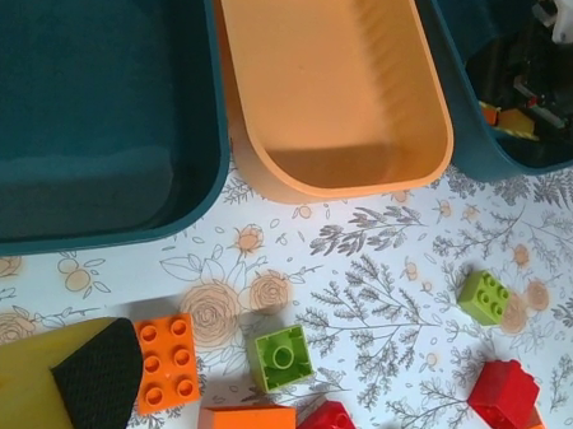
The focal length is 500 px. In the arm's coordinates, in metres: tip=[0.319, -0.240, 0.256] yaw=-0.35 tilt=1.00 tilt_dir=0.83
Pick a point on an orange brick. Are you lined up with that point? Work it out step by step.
Orange brick: pixel (168, 385)
Going straight down, the gripper lands at: (154, 372)
Gap right in the image ≈ 0.009 m
Gap up in the image ≈ -0.006 m
Image right, in the arm's axes = (cos(yaw), sin(yaw)) = (cos(-0.35), sin(-0.35)) = (0.939, -0.343)
Image up, in the arm's axes = (-sin(yaw), cos(yaw)) = (0.343, 0.939)
Move = gap right * image right + gap up * image up = 0.009 * (0.939, -0.343) + (-0.006) * (0.343, 0.939) = (0.006, -0.009) m
New position = tip + move = (0.319, -0.240) + (0.006, -0.009) = (0.325, -0.249) m
Distance to move = sqrt(0.006^2 + (-0.009)^2) = 0.011 m
Lined up (within 0.02 m)? 0.011 < 0.02, so yes
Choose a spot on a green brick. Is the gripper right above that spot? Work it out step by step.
Green brick: pixel (276, 354)
Going straight down, the gripper lands at: (154, 372)
Gap right in the image ≈ 0.072 m
Gap up in the image ≈ 0.012 m
Image right, in the arm's axes = (cos(yaw), sin(yaw)) = (cos(-0.35), sin(-0.35)) = (0.939, -0.343)
Image up, in the arm's axes = (-sin(yaw), cos(yaw)) = (0.343, 0.939)
Move = gap right * image right + gap up * image up = 0.072 * (0.939, -0.343) + 0.012 * (0.343, 0.939) = (0.072, -0.013) m
New position = tip + move = (0.319, -0.240) + (0.072, -0.013) = (0.391, -0.253) m
Distance to move = sqrt(0.072^2 + (-0.013)^2) = 0.073 m
Lined up (within 0.02 m)? 0.073 >= 0.02, so no
